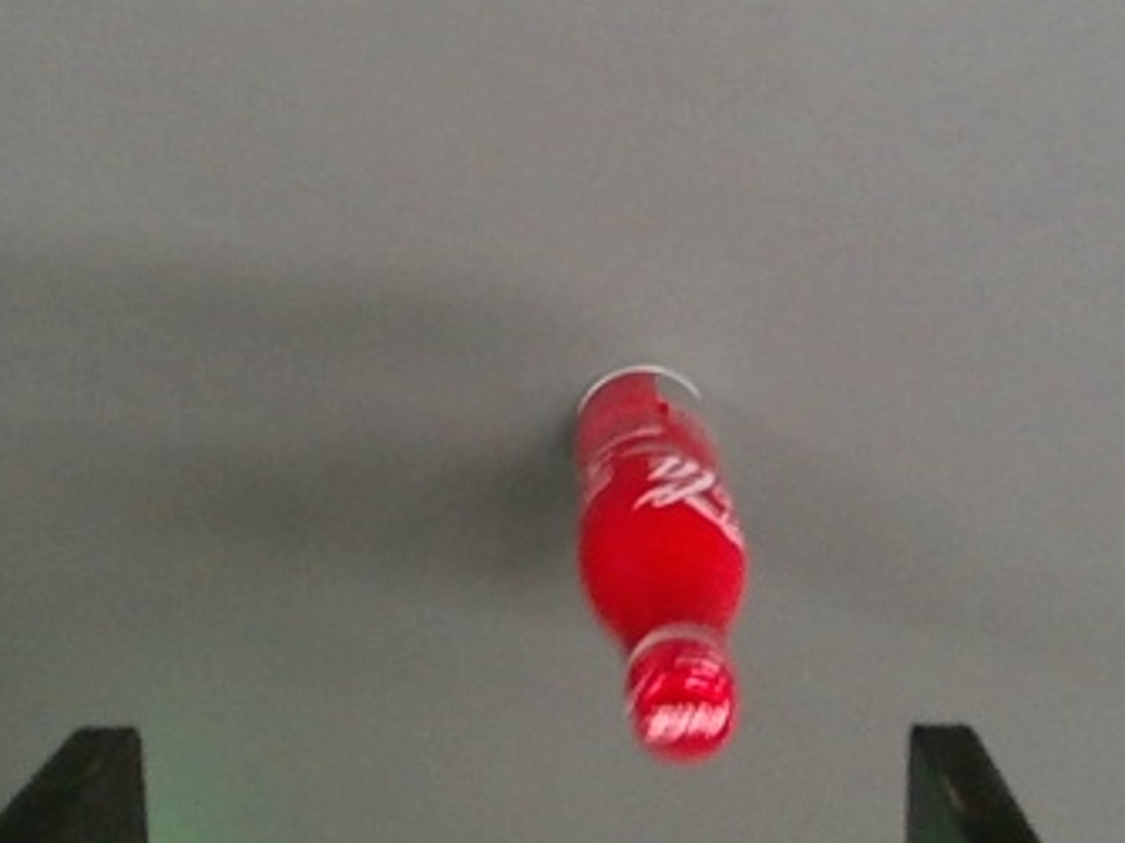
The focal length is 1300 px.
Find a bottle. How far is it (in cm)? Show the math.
Location: (663, 562)
Edge pixels: (582, 566), (743, 561)
Size in the image = √((743 − 582)² + (566 − 561)²) = 161 px
True size ≈ 4.6 cm
Depth = focal length × true size ÷ size in the image = 1300 × 4.6 ÷ 161 = 37.1 cm
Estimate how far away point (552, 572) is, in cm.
52.5
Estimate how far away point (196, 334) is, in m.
0.486
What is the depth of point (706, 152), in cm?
47.6
